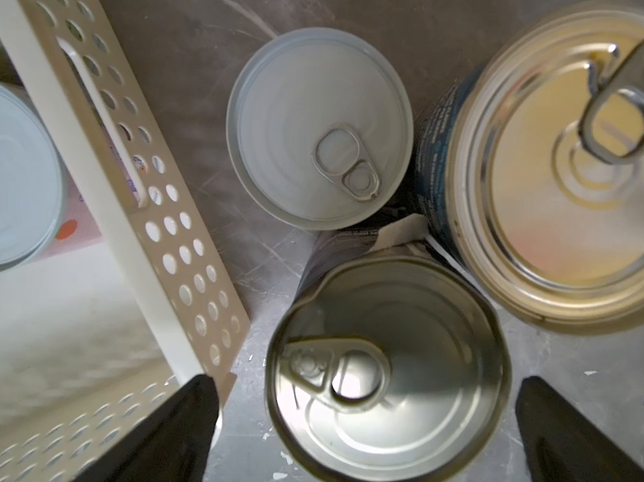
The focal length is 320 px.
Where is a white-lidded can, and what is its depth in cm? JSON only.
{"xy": [320, 130], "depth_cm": 13.3}
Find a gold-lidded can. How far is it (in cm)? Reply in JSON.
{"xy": [598, 159], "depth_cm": 9.0}
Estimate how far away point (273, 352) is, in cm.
9.9
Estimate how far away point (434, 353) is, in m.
0.098
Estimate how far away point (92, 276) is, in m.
0.197
